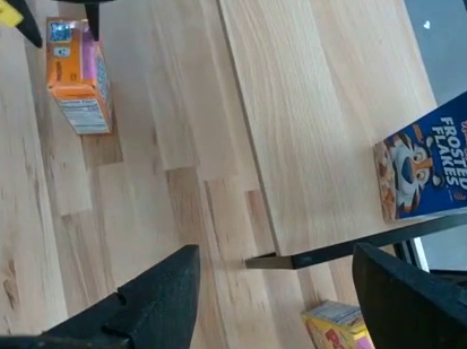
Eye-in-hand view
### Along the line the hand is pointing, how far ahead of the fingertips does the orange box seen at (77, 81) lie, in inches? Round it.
9 inches

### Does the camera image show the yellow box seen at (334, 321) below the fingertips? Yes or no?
Yes

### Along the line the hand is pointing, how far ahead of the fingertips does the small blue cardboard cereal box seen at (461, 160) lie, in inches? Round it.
5 inches

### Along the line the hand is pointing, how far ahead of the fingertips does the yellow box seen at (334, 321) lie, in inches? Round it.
8 inches

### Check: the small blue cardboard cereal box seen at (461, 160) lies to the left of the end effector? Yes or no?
No

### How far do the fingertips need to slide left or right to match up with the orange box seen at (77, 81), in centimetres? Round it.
Left 16 centimetres

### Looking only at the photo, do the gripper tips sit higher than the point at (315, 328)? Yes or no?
Yes

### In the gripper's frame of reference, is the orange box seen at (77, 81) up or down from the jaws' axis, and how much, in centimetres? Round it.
Up 4 centimetres

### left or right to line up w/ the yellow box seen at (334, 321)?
Right

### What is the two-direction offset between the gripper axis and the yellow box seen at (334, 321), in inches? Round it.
Right 3 inches, then down 8 inches

